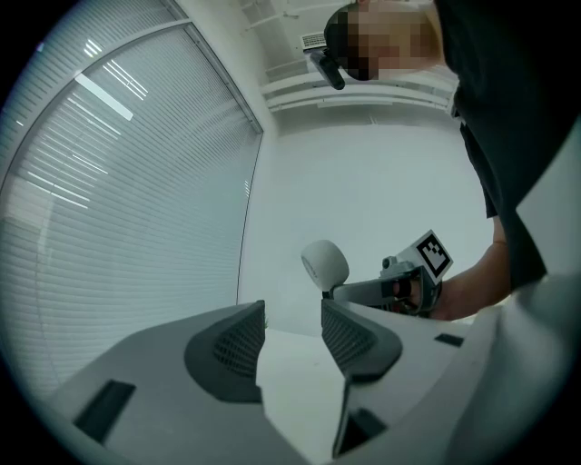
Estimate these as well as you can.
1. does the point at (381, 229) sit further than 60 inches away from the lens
No.
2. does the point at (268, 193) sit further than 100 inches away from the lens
No.
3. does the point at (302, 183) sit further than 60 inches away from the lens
No.
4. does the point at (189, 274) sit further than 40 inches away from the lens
No.
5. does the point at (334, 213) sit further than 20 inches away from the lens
Yes.
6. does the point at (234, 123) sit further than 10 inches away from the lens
Yes.
